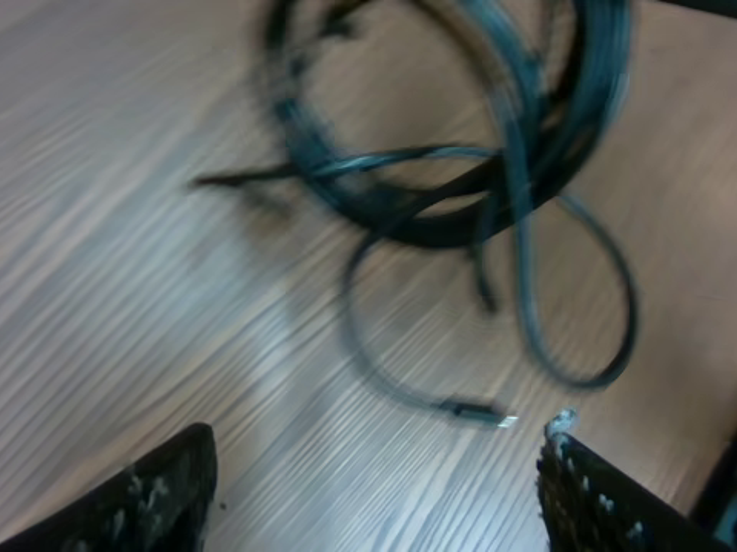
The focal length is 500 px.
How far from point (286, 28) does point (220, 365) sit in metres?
0.236

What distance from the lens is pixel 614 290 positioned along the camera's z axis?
0.403 meters

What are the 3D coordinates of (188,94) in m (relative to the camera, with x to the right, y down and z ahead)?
(-0.117, -0.118, 0.326)

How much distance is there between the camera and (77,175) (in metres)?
0.301

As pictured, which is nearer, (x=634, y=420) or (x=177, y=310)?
(x=177, y=310)

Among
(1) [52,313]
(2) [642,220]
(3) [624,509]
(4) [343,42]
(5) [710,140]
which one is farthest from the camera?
(5) [710,140]

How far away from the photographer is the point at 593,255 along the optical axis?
15.80 inches

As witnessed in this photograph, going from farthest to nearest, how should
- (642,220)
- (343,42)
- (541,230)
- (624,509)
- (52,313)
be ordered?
(642,220), (541,230), (343,42), (52,313), (624,509)

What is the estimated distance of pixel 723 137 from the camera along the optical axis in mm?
465

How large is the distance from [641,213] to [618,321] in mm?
99

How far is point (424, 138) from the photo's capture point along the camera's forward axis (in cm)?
37.1

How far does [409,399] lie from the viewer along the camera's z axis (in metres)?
0.340

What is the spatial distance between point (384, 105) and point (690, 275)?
1.006 feet

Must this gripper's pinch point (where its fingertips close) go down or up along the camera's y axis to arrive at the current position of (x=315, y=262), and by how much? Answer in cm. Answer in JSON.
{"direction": "up", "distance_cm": 4.3}

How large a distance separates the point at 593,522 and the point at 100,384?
0.287m

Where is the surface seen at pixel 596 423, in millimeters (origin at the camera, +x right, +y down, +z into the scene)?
(178, 115, 381)

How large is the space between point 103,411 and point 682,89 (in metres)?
0.542

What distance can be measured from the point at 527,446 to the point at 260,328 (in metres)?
0.211

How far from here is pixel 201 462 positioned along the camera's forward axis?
0.090m

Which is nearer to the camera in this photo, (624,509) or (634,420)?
(624,509)

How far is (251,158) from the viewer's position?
1.088 feet

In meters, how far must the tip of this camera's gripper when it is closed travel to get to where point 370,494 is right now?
0.253

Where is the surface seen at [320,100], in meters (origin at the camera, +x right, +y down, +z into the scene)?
(-0.034, -0.123, 0.351)

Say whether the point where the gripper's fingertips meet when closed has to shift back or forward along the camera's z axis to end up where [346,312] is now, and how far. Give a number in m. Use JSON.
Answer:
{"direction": "forward", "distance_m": 0.241}

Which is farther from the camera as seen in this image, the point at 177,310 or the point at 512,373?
the point at 512,373

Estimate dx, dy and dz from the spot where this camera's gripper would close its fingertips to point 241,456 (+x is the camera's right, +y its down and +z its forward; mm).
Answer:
(-79, 76, 210)

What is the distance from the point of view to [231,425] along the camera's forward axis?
1.004 feet
